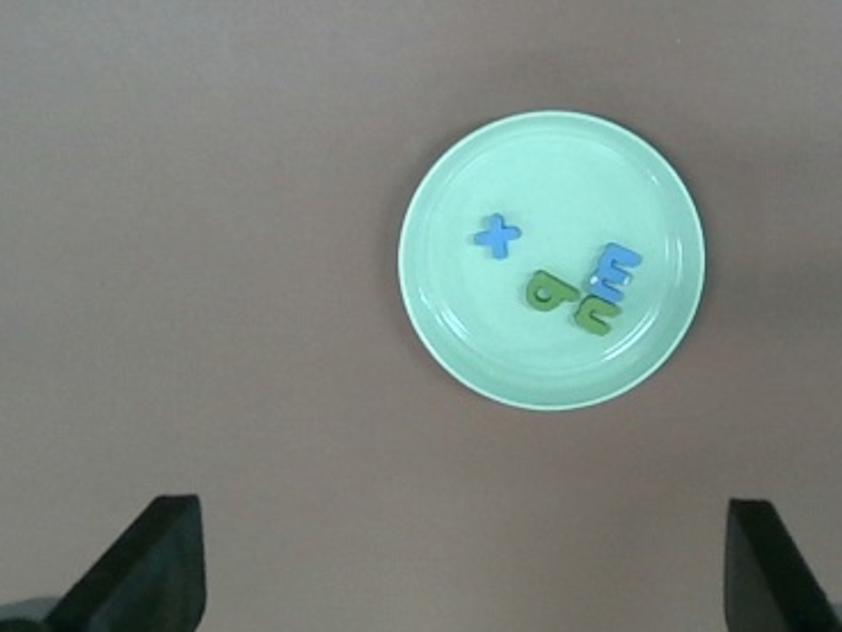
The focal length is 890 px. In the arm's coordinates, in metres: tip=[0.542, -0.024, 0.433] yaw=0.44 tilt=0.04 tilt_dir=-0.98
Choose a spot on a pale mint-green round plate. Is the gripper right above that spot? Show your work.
Pale mint-green round plate: pixel (570, 179)
Where the gripper would land: (501, 227)
Error right in the picture ≈ 0.046 m
Error up in the picture ≈ 0.030 m
Picture right, in the arm's axes = (cos(yaw), sin(yaw)) = (cos(0.44), sin(0.44)) = (0.905, 0.426)
Picture up, in the arm's axes = (-sin(yaw), cos(yaw)) = (-0.426, 0.905)
Move = error right * picture right + error up * picture up = 0.046 * (0.905, 0.426) + 0.030 * (-0.426, 0.905) = (0.029, 0.047) m
New position = tip + move = (0.542, -0.024) + (0.029, 0.047) = (0.571, 0.023) m
Distance to move = sqrt(0.029^2 + 0.047^2) = 0.055 m
Lined up (within 0.02 m)? 0.055 >= 0.02, so no
